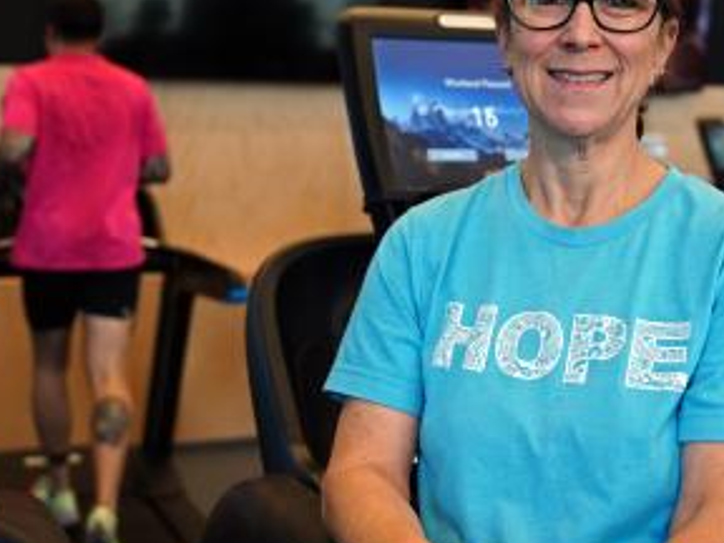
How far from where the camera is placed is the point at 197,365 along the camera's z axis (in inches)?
208

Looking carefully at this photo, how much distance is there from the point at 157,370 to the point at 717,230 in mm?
3672

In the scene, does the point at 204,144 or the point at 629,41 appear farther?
the point at 204,144

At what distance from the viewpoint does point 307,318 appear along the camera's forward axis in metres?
2.50

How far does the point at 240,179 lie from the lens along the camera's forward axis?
17.6 feet

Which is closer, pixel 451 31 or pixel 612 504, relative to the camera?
pixel 612 504

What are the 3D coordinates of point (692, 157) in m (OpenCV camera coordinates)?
(1.54, -0.53, 6.20)

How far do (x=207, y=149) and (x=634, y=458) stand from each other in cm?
408

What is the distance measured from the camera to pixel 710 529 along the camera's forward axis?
1322 millimetres

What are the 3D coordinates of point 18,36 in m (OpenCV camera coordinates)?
(-1.28, -0.88, 5.03)

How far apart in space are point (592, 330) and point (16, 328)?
3857 millimetres

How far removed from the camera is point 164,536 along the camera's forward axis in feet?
13.6

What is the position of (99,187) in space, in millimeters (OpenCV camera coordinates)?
(-753, -243, 3883)

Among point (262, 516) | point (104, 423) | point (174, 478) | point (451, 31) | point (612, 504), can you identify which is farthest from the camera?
point (174, 478)

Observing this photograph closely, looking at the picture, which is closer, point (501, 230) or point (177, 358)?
point (501, 230)

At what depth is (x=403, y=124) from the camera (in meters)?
2.37

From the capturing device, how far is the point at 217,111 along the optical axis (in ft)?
17.4

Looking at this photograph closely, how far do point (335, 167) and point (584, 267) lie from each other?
414 cm

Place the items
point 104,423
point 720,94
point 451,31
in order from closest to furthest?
point 451,31, point 104,423, point 720,94

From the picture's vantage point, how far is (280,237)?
5452mm

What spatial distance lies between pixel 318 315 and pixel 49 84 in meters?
1.67

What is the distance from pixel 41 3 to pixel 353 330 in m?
3.83

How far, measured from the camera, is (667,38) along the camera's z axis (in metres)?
1.51
